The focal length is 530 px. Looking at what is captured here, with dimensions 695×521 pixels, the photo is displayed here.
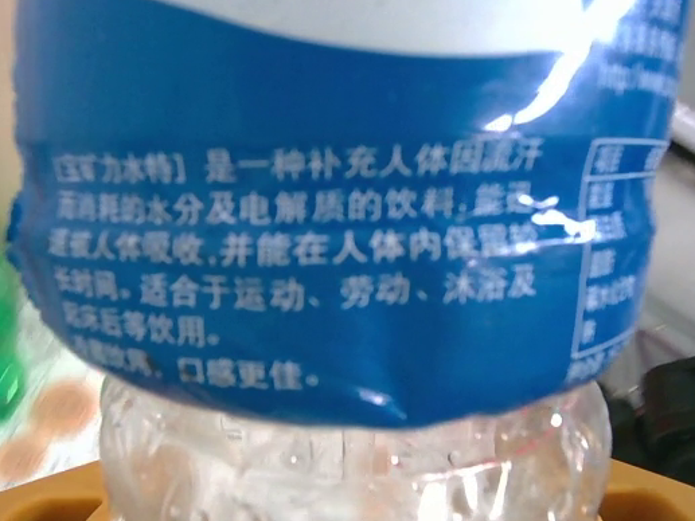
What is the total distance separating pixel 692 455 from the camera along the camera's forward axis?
404mm

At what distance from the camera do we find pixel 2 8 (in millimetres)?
221

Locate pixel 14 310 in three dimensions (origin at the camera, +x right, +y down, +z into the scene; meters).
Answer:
(-0.218, 0.033, 0.335)

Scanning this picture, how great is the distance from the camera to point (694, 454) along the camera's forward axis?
1.324 feet

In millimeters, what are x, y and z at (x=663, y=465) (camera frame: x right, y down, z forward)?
(249, 162, 420)

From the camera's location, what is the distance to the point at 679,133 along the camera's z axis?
658mm

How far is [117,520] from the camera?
0.06 meters

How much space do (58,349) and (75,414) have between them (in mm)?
53

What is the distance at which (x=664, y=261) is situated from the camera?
779mm

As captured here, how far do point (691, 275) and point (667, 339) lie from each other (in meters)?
0.12

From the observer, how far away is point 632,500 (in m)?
0.07

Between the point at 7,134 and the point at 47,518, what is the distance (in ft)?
0.91

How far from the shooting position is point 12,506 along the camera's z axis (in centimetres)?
6.6

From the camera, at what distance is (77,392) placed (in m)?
0.36

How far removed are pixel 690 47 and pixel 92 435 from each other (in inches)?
28.11

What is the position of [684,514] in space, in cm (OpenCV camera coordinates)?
(4.1, 3.1, 6.4)
